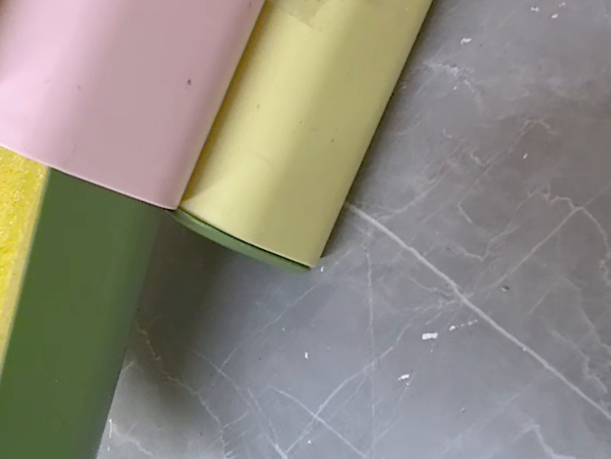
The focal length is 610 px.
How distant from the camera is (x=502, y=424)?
0.201 m

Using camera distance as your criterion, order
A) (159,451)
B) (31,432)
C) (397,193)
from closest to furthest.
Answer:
(31,432), (397,193), (159,451)

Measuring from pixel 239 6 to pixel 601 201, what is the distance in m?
0.132

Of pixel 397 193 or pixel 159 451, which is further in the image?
pixel 159 451

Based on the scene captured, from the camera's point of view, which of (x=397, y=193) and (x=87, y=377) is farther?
(x=397, y=193)

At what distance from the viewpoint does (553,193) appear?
210mm

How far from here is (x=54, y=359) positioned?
0.587 feet

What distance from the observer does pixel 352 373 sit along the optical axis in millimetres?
241

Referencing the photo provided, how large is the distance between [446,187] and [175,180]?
0.350 ft

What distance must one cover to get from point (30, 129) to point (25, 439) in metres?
0.085

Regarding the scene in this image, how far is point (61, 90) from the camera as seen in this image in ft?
0.507

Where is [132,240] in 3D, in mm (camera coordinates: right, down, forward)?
(-52, 3, 186)

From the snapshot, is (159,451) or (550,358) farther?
(159,451)

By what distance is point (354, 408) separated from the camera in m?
0.236

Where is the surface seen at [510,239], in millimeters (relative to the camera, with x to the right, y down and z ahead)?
(73, 3, 215)

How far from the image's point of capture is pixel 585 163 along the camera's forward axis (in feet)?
0.675

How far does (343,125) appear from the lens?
238 mm

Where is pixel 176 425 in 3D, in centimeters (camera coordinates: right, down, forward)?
(-6.0, 8.7, 29.2)

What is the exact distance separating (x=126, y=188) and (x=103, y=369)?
0.180ft

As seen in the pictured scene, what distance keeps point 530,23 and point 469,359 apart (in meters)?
0.121

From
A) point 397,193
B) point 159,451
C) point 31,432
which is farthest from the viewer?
point 159,451

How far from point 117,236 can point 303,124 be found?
0.077 metres

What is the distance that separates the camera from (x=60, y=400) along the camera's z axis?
0.183 meters
